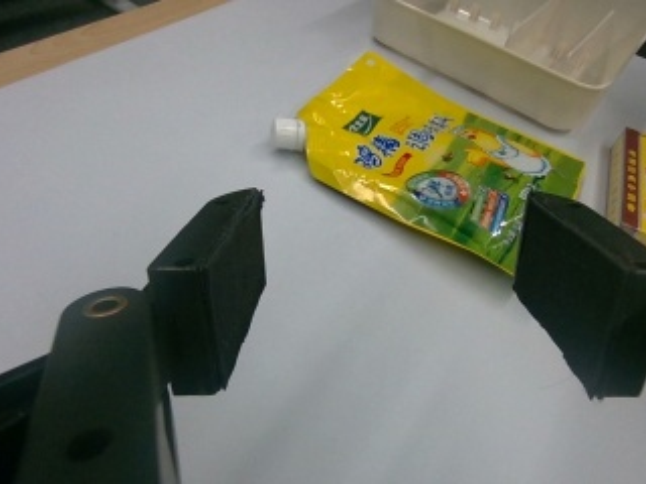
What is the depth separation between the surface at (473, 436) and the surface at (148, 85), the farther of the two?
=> 14.6 centimetres behind.
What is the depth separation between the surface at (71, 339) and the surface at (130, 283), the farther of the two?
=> 16.9 centimetres behind.
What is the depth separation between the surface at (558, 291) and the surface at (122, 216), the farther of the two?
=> 17.8 centimetres behind.
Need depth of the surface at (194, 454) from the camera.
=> Estimated at 18.8 centimetres.
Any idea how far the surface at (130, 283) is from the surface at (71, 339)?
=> About 18.1 centimetres, straight-line.
